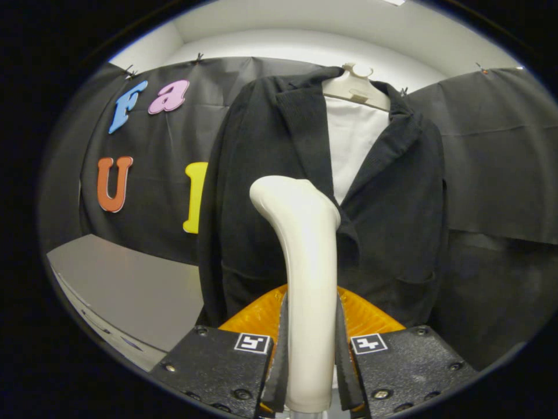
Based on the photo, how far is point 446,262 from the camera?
1.258ft

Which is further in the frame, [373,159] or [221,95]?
[221,95]

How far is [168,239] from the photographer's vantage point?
2.337 feet

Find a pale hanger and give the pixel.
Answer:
(354, 87)

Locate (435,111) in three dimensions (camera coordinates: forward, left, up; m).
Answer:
(0.444, -0.596, 0.475)

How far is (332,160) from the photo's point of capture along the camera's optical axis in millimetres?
232

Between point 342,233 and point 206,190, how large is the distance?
8.17 inches

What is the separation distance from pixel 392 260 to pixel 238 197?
229 millimetres

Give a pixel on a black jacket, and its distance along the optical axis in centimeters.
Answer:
(392, 221), 22.3 centimeters

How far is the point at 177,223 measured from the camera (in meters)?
0.706

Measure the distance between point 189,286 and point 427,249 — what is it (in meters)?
0.445

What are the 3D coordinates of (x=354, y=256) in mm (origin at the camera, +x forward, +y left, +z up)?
(220, -95, -70)

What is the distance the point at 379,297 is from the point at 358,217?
143 millimetres

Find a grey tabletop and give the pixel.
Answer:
(125, 285)

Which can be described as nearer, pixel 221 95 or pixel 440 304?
pixel 440 304

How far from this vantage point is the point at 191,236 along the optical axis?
718 millimetres

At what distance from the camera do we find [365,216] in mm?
227

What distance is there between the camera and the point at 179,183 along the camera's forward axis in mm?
680

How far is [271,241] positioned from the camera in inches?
9.11

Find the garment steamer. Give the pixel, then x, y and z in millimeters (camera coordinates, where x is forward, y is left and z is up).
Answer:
(305, 256), at (111, -16, -33)

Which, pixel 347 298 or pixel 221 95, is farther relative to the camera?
pixel 221 95

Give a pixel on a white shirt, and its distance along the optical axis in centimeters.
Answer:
(353, 139), 23.3 centimeters
